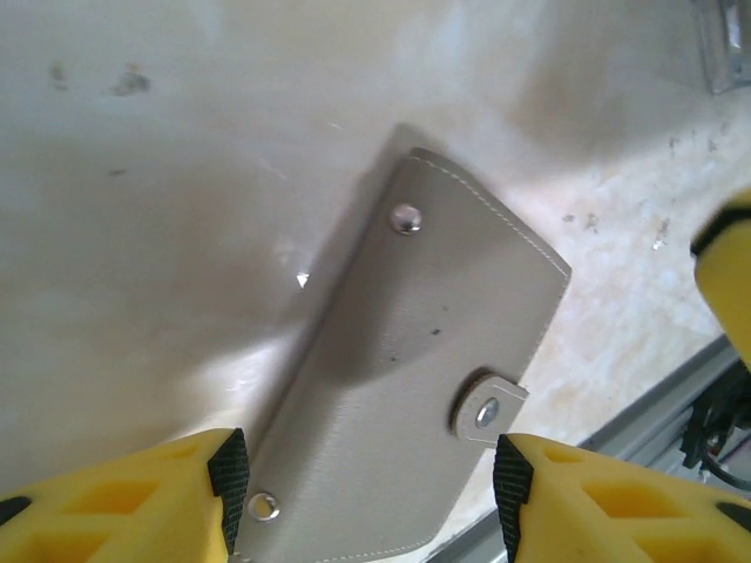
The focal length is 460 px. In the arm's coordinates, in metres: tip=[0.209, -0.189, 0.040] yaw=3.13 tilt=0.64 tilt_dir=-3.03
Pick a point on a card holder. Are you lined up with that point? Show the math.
Card holder: at (411, 352)
Going straight down, the gripper lands at: (323, 408)
Error right in the picture ≈ 0.024 m
Error up in the picture ≈ 0.008 m
Picture right, in the arm's axes = (cos(yaw), sin(yaw)) = (cos(3.13), sin(3.13)) = (-1.000, 0.012)
Picture up, in the arm's axes = (-sin(yaw), cos(yaw)) = (-0.012, -1.000)
Move = error right · picture right + error up · picture up = 0.024 · (-1.000, 0.012) + 0.008 · (-0.012, -1.000) = (-0.024, -0.008) m
Goal = tip + move = (0.209, -0.189) + (-0.024, -0.008) = (0.185, -0.197) m
Length of the move = √((-0.024)² + (-0.008)²) = 0.025 m
Lined up (within 0.02 m)? 0.025 ≥ 0.02, so no
